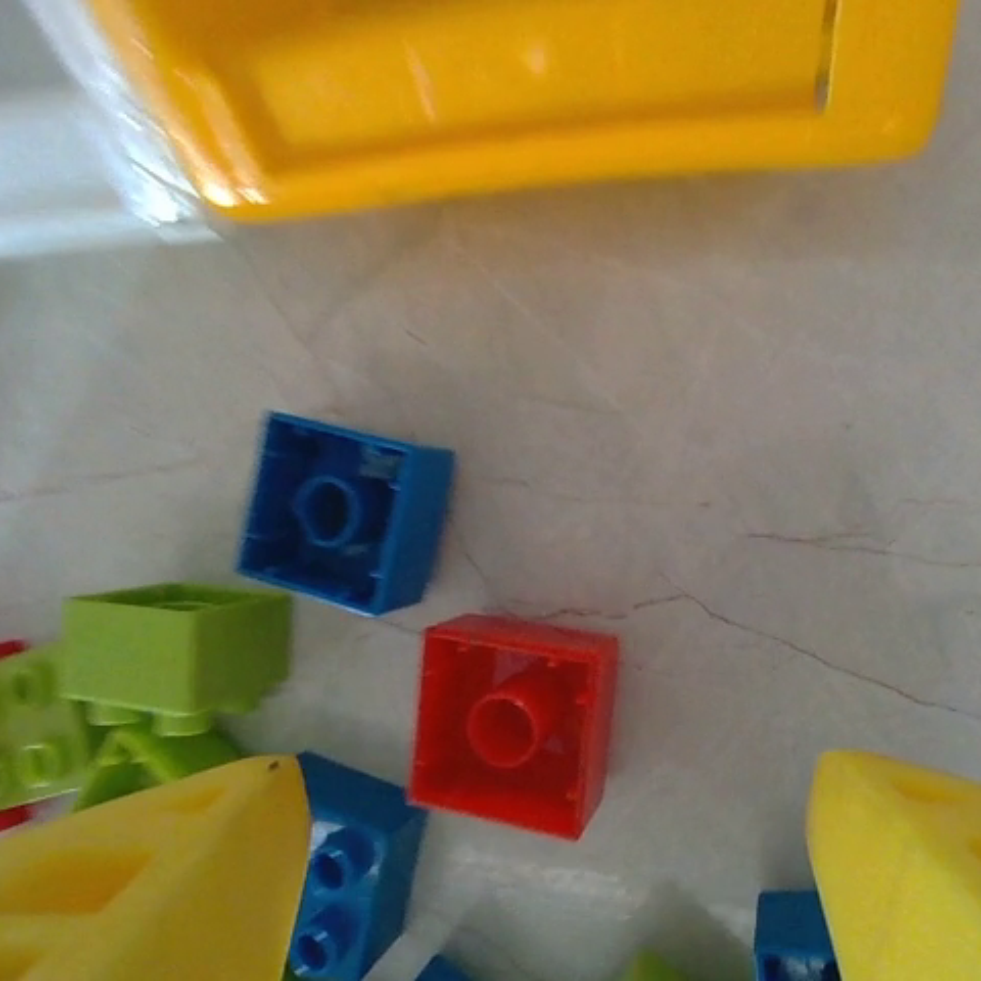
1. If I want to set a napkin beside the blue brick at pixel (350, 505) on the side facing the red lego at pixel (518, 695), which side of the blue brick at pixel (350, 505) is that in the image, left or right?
Right
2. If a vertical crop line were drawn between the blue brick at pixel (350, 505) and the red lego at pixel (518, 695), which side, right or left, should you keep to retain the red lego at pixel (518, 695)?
Right
